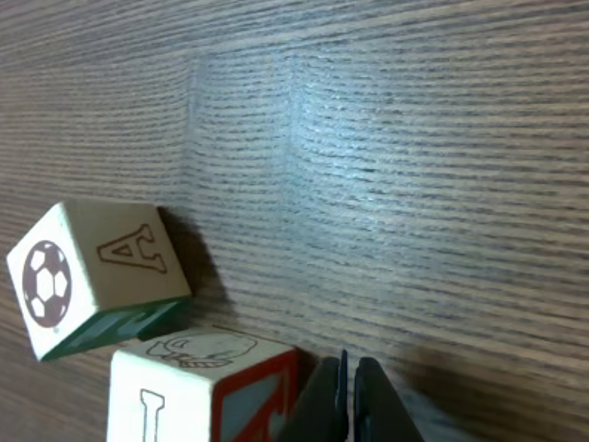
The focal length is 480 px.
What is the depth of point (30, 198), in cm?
17.8
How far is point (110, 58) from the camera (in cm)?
15.8
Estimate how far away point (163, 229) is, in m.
0.14
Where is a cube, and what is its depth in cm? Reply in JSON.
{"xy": [98, 281], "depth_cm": 11.4}
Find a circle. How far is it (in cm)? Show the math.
Location: (46, 273)
Endpoints: (46, 241), (46, 327)
Apparent size = 327 − 241 = 86 px
Real size ≈ 2.1 cm
Distance = focal length × real size / apparent size = 480 × 2.1 / 86 = 11.7 cm
